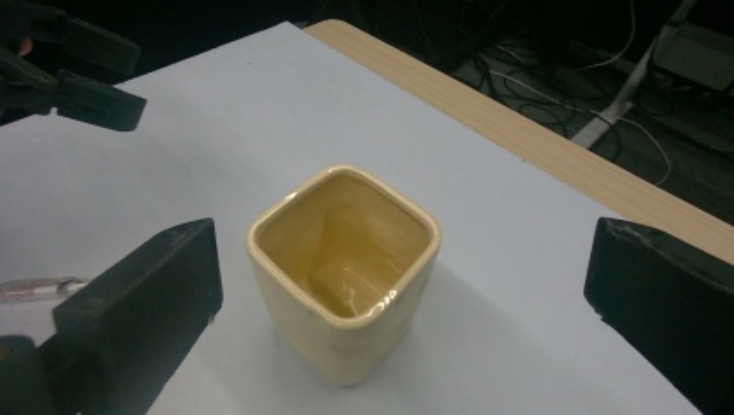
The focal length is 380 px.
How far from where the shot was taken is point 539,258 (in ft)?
1.041

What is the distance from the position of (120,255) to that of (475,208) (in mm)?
305

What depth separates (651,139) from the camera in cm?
146.9

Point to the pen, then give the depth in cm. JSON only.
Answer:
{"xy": [35, 287], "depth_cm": 27.4}

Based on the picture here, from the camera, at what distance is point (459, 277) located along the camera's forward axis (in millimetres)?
303

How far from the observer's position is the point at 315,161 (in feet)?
1.248

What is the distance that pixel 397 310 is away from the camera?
0.623 ft

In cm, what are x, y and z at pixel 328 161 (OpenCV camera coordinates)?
(-3.9, -4.6, 38.1)

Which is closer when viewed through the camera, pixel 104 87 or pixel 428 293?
pixel 104 87

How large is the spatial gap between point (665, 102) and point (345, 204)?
1967 mm

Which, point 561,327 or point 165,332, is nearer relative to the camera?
point 165,332

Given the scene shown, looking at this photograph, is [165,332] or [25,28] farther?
[25,28]

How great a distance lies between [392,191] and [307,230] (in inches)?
2.49

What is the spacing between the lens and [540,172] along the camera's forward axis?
0.383 metres

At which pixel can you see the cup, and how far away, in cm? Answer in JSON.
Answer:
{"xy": [347, 260], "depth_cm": 28.1}

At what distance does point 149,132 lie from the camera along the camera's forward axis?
39.6 cm

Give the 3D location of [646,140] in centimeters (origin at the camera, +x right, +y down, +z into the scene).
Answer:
(109.8, -25.9, 146.2)

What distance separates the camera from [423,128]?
0.420m

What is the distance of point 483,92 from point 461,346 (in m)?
1.520
